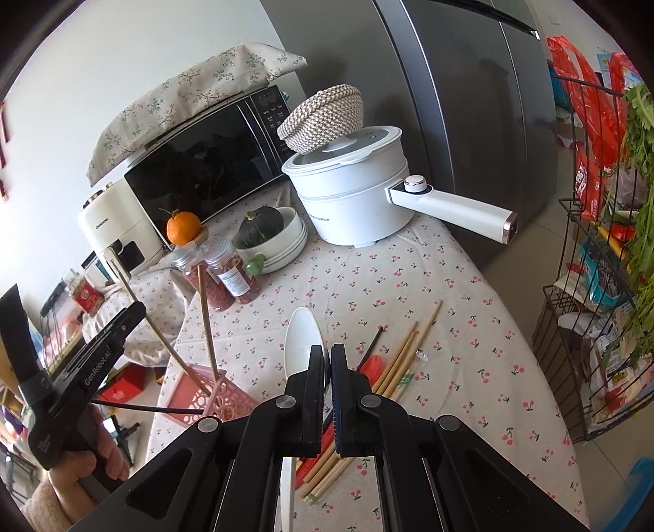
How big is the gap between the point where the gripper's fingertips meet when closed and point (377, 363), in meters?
0.169

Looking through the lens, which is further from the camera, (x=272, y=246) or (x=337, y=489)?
(x=272, y=246)

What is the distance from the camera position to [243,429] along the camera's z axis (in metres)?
0.070

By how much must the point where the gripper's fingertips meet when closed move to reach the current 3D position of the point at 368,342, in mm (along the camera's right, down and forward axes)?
(50, 34, 189)

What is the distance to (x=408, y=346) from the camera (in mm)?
289

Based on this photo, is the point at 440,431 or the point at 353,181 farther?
the point at 353,181

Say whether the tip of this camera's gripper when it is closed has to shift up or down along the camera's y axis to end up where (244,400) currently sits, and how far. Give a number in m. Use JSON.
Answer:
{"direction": "down", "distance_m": 0.091}

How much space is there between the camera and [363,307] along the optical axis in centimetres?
36.4

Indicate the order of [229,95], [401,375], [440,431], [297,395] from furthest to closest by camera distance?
[229,95]
[401,375]
[297,395]
[440,431]

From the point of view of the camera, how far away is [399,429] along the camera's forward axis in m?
0.064

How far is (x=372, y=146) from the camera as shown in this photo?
33.2 centimetres

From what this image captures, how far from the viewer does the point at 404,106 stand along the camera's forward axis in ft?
1.368

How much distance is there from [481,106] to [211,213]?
0.704 m

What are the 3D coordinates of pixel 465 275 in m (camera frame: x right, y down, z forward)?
(0.201, -0.019, 0.332)

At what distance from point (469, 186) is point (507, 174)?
20.4 cm

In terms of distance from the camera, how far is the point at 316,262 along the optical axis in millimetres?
480

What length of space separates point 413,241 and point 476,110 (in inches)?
13.83

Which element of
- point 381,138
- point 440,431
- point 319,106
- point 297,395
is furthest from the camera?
point 381,138

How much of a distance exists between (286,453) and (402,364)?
236mm

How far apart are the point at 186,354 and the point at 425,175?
25.23 inches

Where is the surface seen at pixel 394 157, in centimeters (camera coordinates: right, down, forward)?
(10.7, -21.3, 36.2)

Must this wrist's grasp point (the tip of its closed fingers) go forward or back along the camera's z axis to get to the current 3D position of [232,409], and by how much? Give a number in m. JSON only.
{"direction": "forward", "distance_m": 0.106}

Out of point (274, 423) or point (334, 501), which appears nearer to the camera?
point (274, 423)

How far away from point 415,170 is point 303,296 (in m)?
0.401

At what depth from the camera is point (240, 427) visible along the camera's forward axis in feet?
0.231

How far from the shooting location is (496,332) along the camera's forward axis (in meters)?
0.252

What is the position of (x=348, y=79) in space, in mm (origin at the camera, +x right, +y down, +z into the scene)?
(50, -548, 493)
